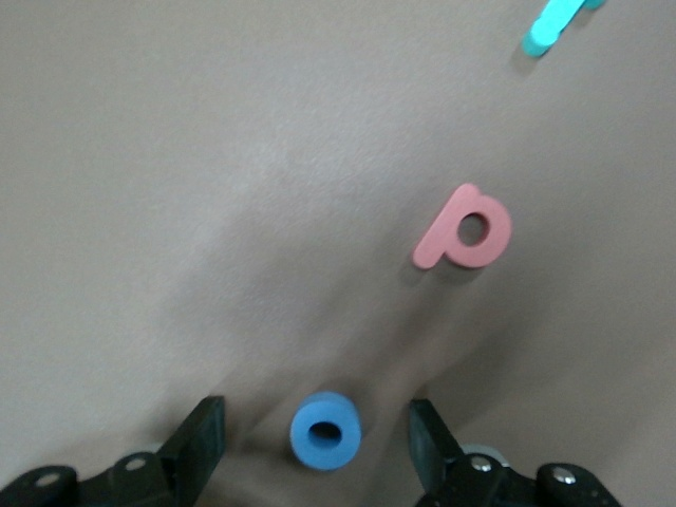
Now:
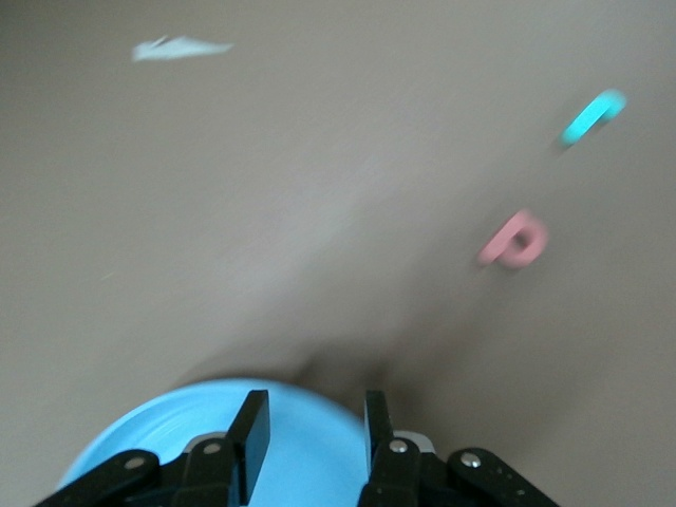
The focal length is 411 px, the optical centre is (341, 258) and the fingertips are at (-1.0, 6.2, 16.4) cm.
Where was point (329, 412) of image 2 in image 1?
out of view
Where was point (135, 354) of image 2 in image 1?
out of view
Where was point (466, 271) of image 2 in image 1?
[392, 288]
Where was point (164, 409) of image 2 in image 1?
out of view
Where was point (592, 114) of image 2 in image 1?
[569, 1]
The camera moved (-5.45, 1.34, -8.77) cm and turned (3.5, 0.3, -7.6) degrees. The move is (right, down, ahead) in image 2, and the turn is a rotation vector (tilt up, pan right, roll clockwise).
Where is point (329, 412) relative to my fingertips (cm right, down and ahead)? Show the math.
Match in image 1: out of view, so can't triangulate
Depth ≈ 21.2 cm
Right of the camera = (x − centre x) × depth ÷ focal length = (329 − 341) × 21.2 ÷ 411 = -0.6 cm
Down from the camera = (y − centre y) × depth ÷ focal length = (412 − 258) × 21.2 ÷ 411 = 7.9 cm
Offset = (right, down, depth) − fingertips = (-0.6, 7.9, 21.2) − (-1.0, 6.2, 16.4) = (0.4, 1.7, 4.8) cm
Would closing now pinch that exact spot? no
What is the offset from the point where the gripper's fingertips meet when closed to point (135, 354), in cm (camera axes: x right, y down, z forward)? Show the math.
Match in image 1: out of view, so can't triangulate
Depth ≈ 23.1 cm
Right of the camera ≈ -11.7 cm
Down from the camera ≈ 5.5 cm
Offset = (right, down, depth) − fingertips = (-11.7, 5.5, 23.1) − (-1.0, 6.2, 16.4) = (-10.7, -0.7, 6.7) cm
Would closing now pinch that exact spot? no
